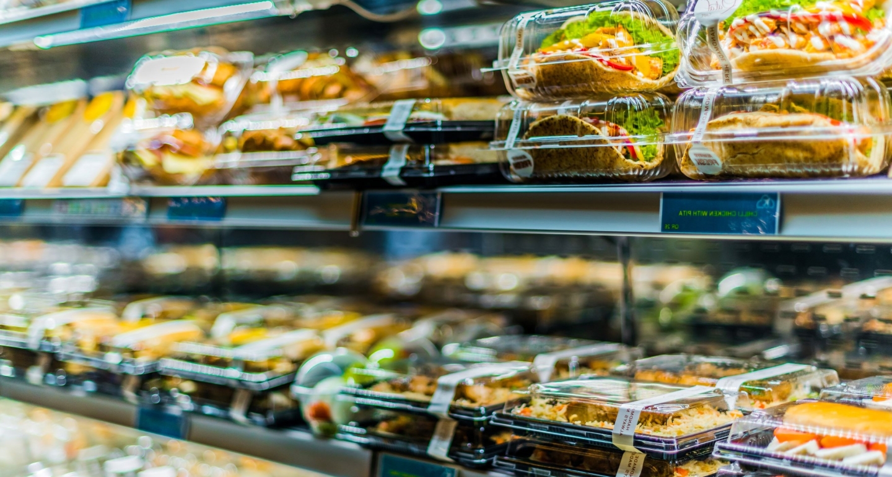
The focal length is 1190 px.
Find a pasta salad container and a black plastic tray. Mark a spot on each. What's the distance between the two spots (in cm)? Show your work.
Pasta salad container: pixel (624, 414), depth ~ 94.4 cm
Black plastic tray: pixel (409, 131), depth ~ 113.2 cm
Difference across the image ~ 29.8 cm
Depth difference = 113.2 - 94.4 = 18.8 cm
Total distance = sqrt(difference across the image**2 + depth difference**2) = sqrt(29.8**2 + 18.8**2) = 35.2 cm
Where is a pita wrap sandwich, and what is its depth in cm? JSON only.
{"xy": [790, 150], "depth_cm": 89.7}
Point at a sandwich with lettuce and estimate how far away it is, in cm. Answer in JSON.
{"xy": [605, 55], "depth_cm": 100.2}
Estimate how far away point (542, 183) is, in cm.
105.6
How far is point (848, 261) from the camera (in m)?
1.296
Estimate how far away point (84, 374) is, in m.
1.456
